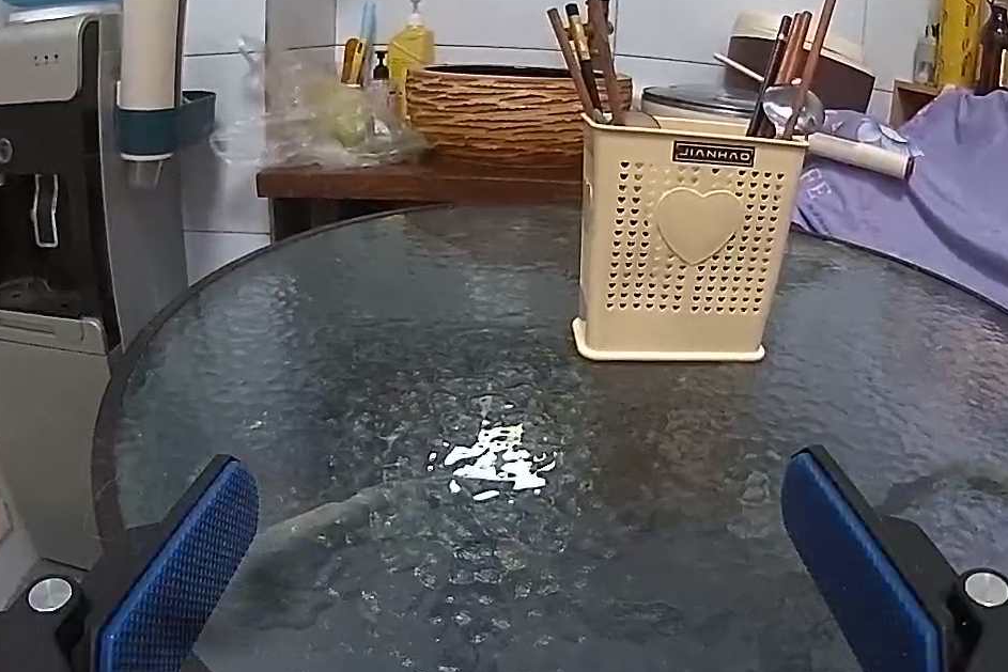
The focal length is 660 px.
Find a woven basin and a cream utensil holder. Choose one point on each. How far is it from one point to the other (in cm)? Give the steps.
Woven basin: pixel (513, 114), depth ≈ 94.9 cm
Cream utensil holder: pixel (685, 206), depth ≈ 39.7 cm
Difference in the image plane ≈ 21.8 cm
Depth difference = 94.9 − 39.7 = 55.2 cm
Total distance = √(difference in the image plane² + depth difference²) = √(21.8² + 55.2²) = 59.3 cm
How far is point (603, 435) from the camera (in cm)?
35.4
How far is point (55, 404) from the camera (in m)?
0.811
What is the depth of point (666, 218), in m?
0.400
